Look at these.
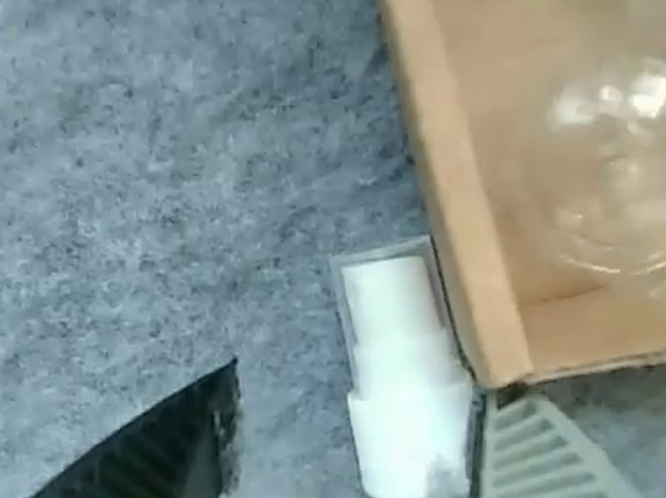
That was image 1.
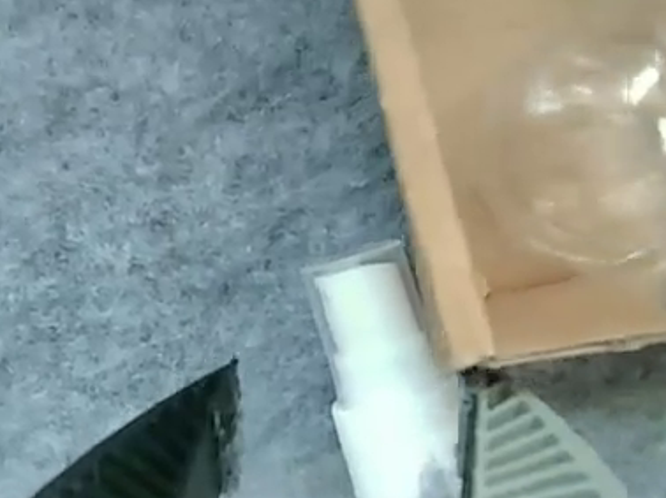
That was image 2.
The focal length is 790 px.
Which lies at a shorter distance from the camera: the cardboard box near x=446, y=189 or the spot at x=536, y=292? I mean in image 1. The cardboard box near x=446, y=189
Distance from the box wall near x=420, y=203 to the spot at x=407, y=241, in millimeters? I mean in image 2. 40 millimetres
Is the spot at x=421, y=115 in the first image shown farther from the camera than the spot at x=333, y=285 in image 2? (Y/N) N
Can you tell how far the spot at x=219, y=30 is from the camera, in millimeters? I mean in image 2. 139 millimetres
